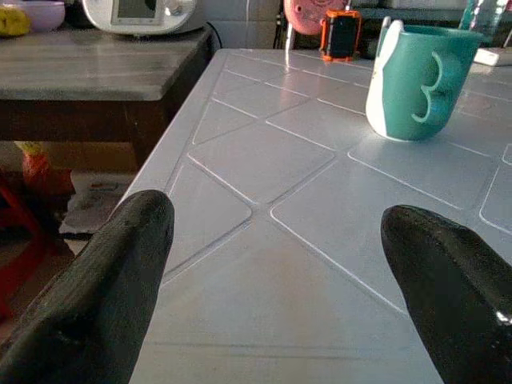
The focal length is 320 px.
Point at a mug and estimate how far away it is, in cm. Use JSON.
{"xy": [416, 75], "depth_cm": 25.4}
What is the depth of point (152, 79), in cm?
46.6
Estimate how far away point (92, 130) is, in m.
0.48
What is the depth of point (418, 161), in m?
0.27
